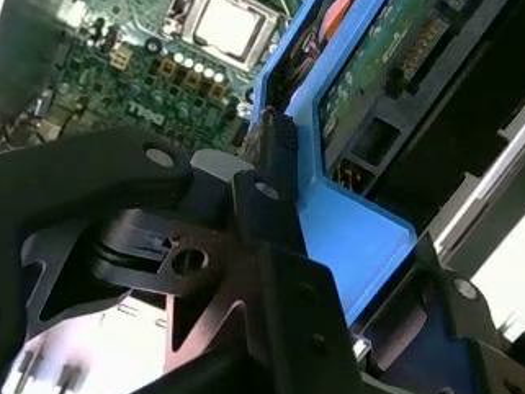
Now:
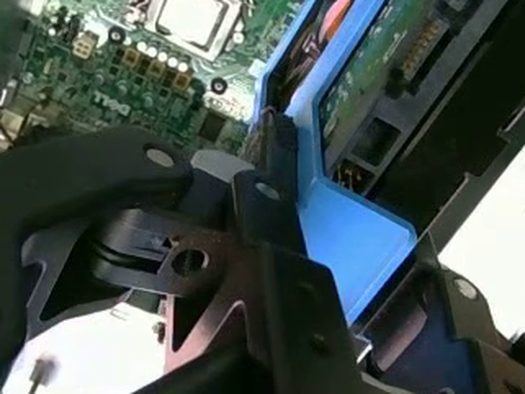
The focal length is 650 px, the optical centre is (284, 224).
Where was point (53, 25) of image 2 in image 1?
[90, 36]
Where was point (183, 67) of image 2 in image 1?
[219, 78]
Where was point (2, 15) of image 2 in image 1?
[41, 27]
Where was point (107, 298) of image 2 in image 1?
on the gripper
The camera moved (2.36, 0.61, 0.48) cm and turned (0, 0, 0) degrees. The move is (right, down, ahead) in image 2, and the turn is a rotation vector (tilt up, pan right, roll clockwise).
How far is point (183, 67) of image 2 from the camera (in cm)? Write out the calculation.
In image 1: (219, 78)
Lens distortion: small
Corrected for the turn = (219, 78) rotated by (0, 0, 0) degrees = (219, 78)
Shift in x = 219 - 183 = 36 px
Pixels from centre = 219 - 284 = -65 px
Depth = (focal length × move right - pixels from centre × move ahead) / shift = (650 × 2.36 - (-65) × 0.48) / 36 = (1534 - (-31.2)) / 36 = 1565.2 / 36 = 43.5 cm
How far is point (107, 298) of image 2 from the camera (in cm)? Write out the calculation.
In image 1: it moves with the camera, so can't triangulate
Estimated depth ≈ 11.2 cm
